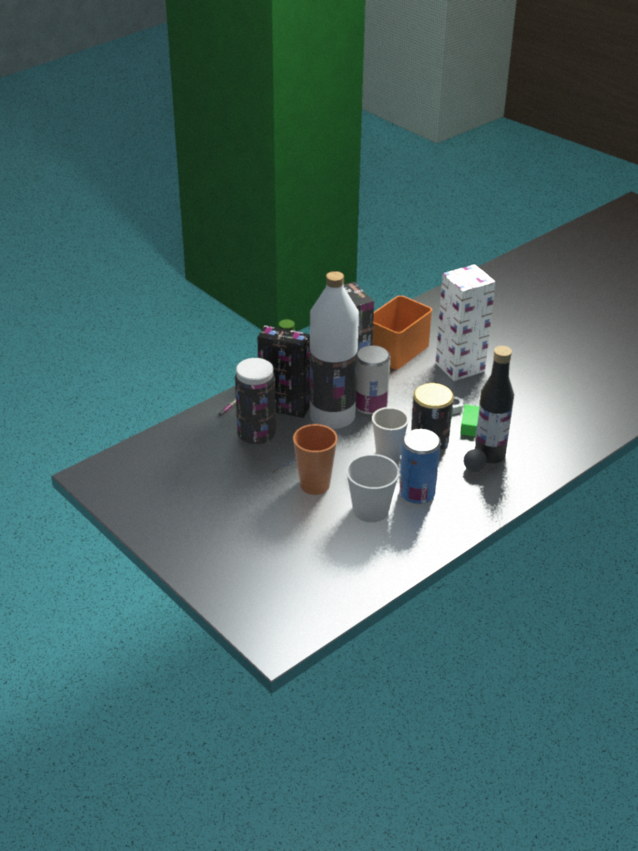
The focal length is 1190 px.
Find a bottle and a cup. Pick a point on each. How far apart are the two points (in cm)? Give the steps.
Bottle: at (496, 409), depth ≈ 210.6 cm
Cup: at (390, 431), depth ≈ 212.6 cm
Offset in the image plane ≈ 19.2 cm
Depth offset = 212.6 - 210.6 = 2.0 cm
Total distance = sqrt(offset in the image plane^2 + depth offset^2) = sqrt(19.2^2 + 2.0^2) = 19.3 cm
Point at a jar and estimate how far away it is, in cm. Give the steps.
Pixel: (255, 400)
Opposite edges: (254, 358), (256, 444)
Size in pixels = sqrt((256 - 254)^2 + (444 - 358)^2) = 86 px
Real size ≈ 16.3 cm
Distance = focal length * real size / size in pixels = 1190 * 16.3 / 86 = 225.5 cm
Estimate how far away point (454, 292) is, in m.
2.280
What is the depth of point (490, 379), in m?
2.095
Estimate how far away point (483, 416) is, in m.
2.131
